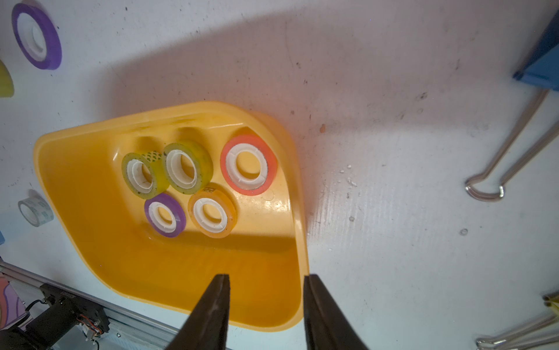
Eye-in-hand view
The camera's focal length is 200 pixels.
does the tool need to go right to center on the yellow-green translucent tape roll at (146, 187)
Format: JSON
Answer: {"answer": false}
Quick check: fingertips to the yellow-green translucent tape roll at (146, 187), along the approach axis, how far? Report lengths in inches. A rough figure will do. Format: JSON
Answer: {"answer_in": 5}
